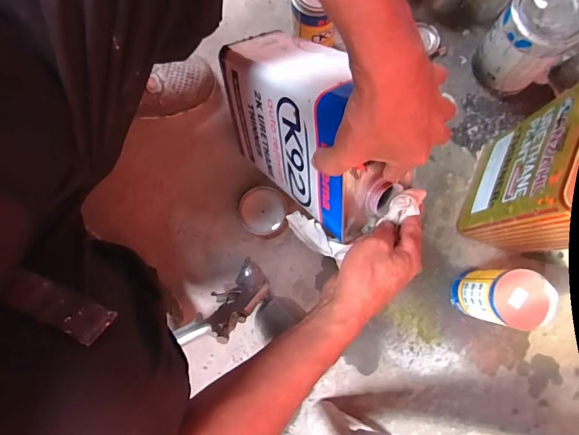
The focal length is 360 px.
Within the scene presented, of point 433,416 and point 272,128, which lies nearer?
point 272,128

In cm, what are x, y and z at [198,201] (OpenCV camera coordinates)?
(-15.4, -2.7, 60.7)

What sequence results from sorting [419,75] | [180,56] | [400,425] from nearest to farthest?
[419,75] → [180,56] → [400,425]

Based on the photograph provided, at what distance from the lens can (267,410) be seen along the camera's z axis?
0.941 feet

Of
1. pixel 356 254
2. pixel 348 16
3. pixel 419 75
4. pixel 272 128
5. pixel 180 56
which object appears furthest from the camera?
pixel 180 56

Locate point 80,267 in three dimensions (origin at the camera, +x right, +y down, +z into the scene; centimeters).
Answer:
(-17.0, 4.0, 29.4)

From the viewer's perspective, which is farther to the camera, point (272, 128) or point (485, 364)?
point (485, 364)

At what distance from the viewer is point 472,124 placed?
610 millimetres

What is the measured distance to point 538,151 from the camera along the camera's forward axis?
0.422 m

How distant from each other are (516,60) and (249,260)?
500 mm

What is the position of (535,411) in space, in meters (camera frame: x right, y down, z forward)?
(0.380, 0.299, 0.556)

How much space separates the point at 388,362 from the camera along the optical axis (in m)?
0.563

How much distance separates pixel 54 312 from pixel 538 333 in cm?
64.7

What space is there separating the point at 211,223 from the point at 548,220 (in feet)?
1.657

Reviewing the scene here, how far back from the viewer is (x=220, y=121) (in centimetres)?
62.5

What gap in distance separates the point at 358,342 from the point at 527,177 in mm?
334

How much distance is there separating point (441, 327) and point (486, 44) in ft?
1.481

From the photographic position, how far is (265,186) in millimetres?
596

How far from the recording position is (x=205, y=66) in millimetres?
597

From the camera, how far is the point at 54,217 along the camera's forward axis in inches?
13.50

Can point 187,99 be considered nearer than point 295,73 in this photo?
No

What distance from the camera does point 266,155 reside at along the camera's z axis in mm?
465

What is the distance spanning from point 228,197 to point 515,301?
43.6 cm
